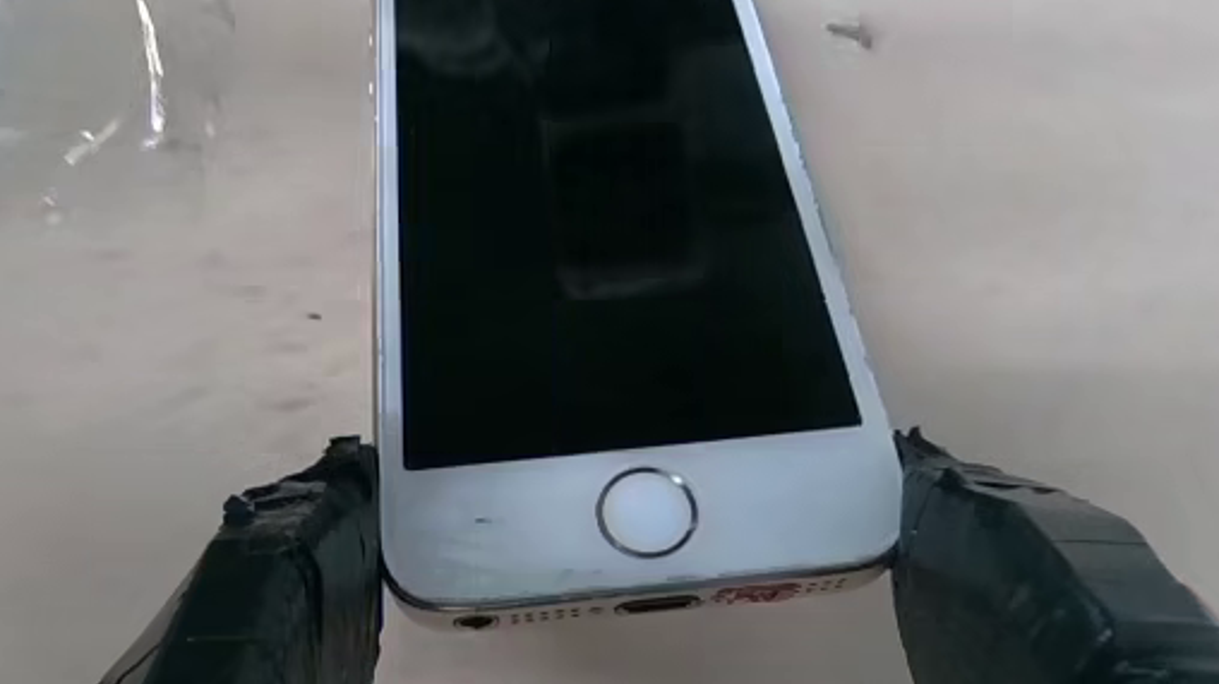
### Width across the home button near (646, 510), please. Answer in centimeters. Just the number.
1

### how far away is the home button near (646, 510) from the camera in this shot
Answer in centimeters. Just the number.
10

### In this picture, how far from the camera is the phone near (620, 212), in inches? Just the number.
5

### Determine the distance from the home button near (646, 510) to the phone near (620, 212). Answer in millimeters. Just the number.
41

